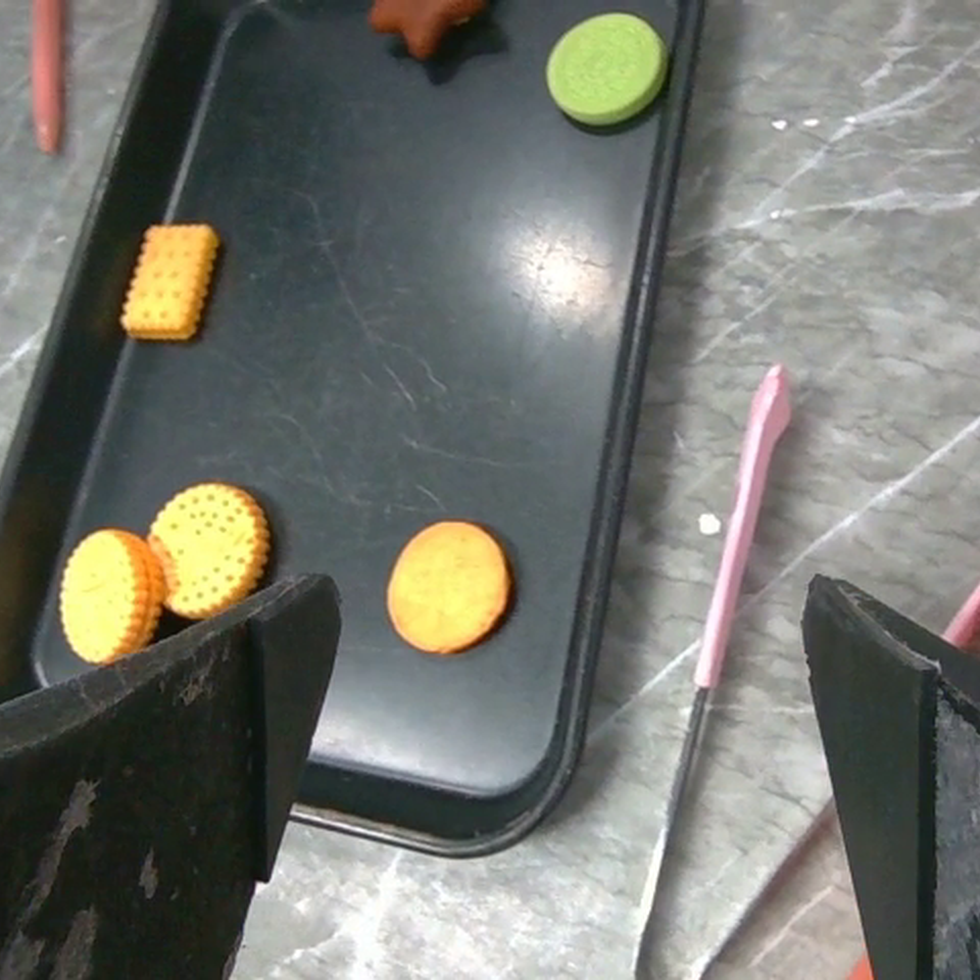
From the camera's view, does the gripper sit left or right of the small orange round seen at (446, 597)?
right

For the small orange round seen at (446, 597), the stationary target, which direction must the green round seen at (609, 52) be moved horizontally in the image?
left

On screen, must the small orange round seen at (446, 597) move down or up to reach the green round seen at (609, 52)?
up

